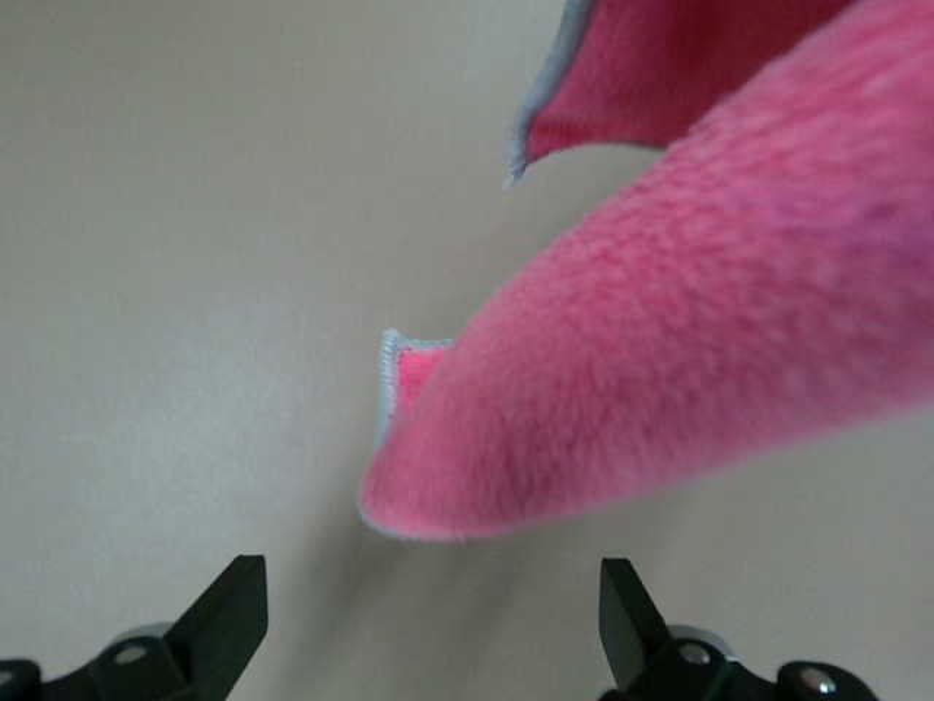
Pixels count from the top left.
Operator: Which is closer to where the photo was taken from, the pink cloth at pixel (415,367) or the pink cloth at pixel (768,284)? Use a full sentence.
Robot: Between the pink cloth at pixel (415,367) and the pink cloth at pixel (768,284), the one more in the foreground is the pink cloth at pixel (768,284).
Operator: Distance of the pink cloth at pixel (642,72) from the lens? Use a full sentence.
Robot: The camera sees the pink cloth at pixel (642,72) at a depth of 15.0 centimeters.
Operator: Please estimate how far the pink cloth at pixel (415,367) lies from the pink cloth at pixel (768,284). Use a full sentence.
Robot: The vector from the pink cloth at pixel (415,367) to the pink cloth at pixel (768,284) has a length of 15.0 centimeters.
